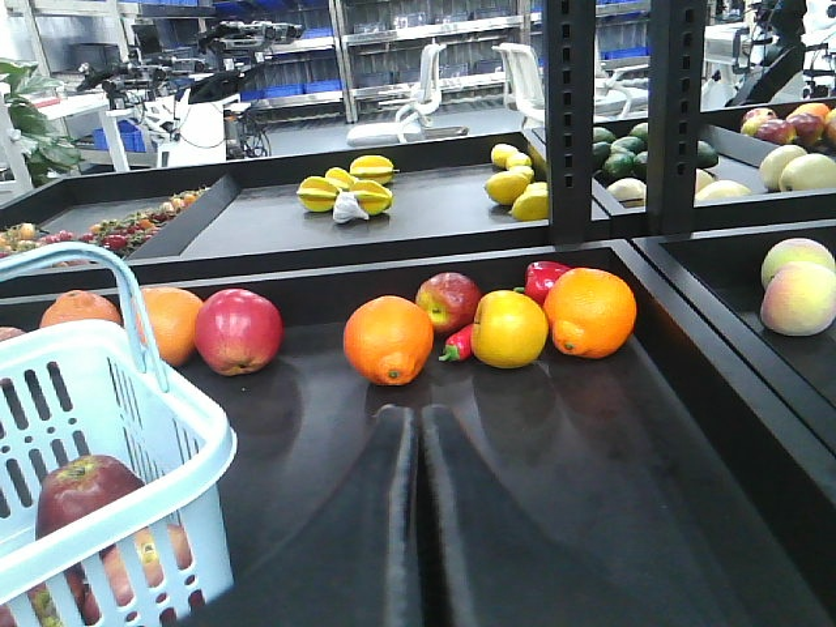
Side to side, the width of the orange at x=388, y=338 is about 9 centimeters.
